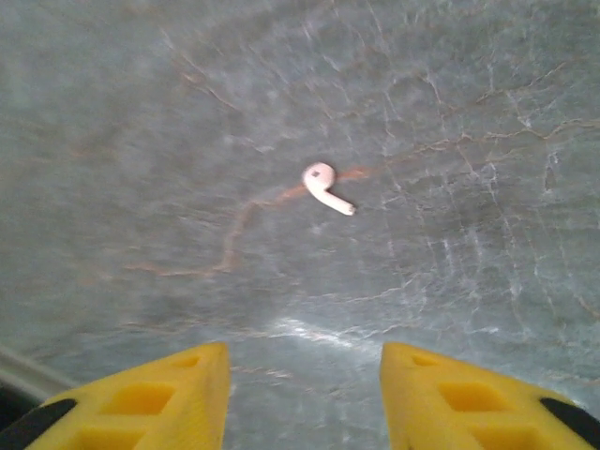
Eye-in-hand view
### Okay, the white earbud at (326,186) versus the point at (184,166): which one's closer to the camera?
the white earbud at (326,186)

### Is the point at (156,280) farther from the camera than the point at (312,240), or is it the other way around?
the point at (156,280)

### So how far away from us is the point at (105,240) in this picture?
10.9 inches

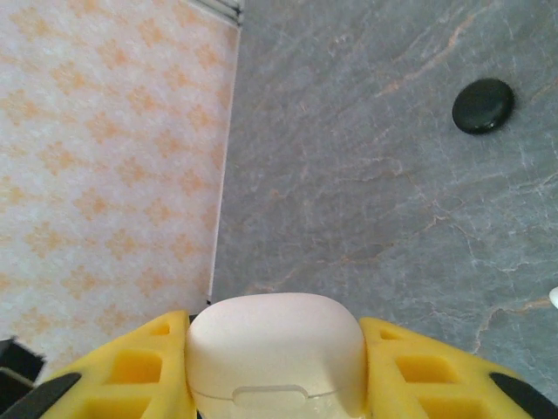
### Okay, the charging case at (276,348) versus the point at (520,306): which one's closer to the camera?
the charging case at (276,348)

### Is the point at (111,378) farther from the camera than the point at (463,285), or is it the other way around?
the point at (463,285)

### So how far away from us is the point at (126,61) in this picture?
25.8 inches

